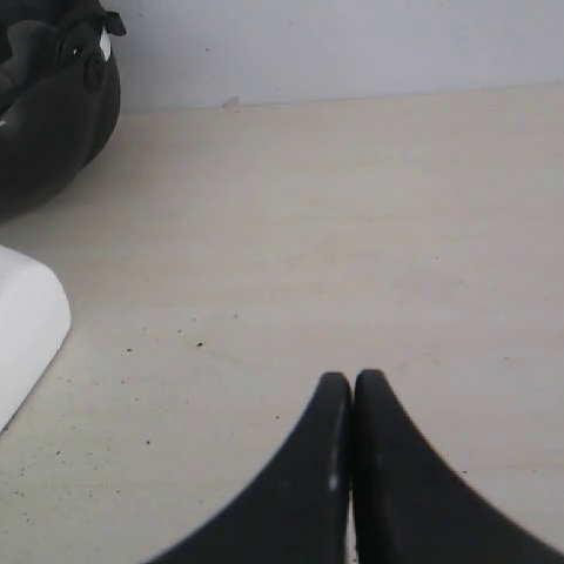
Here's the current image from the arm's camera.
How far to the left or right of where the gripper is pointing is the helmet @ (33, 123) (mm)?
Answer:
Best guess: 231 mm to the left.
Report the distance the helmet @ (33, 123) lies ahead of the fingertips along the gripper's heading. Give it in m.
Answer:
Around 0.337 m to go.
